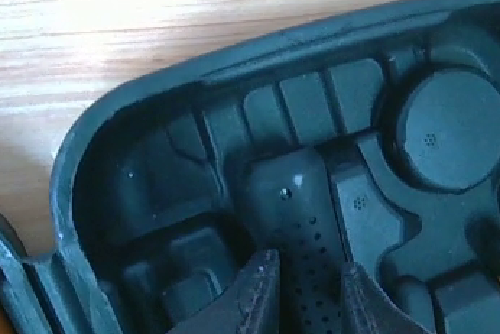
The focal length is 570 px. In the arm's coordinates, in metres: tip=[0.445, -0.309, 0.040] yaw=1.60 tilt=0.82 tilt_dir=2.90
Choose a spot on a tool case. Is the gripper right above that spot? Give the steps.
Tool case: pixel (411, 151)
Spot straight below the gripper: (309, 270)
Error right in the image ~ 0.028 m
Error up in the image ~ 0.032 m
Image right, in the arm's axes = (cos(yaw), sin(yaw)) = (cos(1.60), sin(1.60)) = (-0.029, 1.000)
Image up, in the arm's axes = (-sin(yaw), cos(yaw)) = (-1.000, -0.029)
Move = error right * image right + error up * image up = 0.028 * (-0.029, 1.000) + 0.032 * (-1.000, -0.029) = (-0.033, 0.027) m
New position = tip + move = (0.445, -0.309) + (-0.033, 0.027) = (0.412, -0.282) m
Length of the move = sqrt((-0.033)**2 + 0.027**2) = 0.043 m
Lined up (within 0.02 m)? 0.043 >= 0.02, so no
